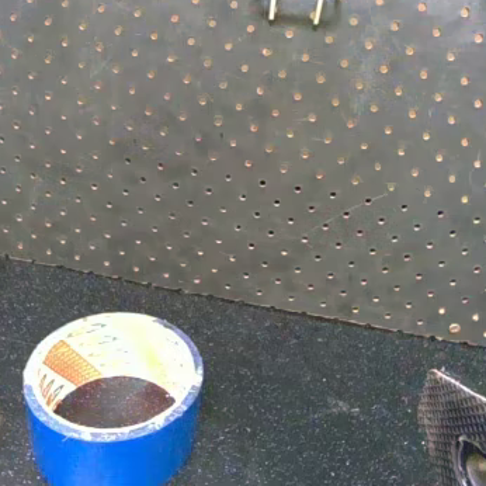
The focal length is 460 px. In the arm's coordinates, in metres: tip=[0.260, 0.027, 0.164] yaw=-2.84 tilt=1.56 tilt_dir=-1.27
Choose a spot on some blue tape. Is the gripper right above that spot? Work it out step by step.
Blue tape: at (115, 393)
Where the gripper would land: below the image
Offset right in the image ≈ -0.043 m
Offset up in the image ≈ 0.127 m
Image right, in the arm's axes = (cos(yaw), sin(yaw)) = (cos(-2.84), sin(-2.84)) = (-0.955, -0.297)
Image up, in the arm's axes = (-sin(yaw), cos(yaw)) = (0.297, -0.955)
Move = offset right × image right + offset up × image up = -0.043 × (-0.955, -0.297) + 0.127 × (0.297, -0.955) = (0.079, -0.109) m
Goal = tip + move = (0.260, 0.027) + (0.079, -0.109) = (0.339, -0.082) m
Length of the move = √(0.079² + (-0.109)²) = 0.135 m
Lined up (within 0.02 m)? 0.135 ≥ 0.02, so no
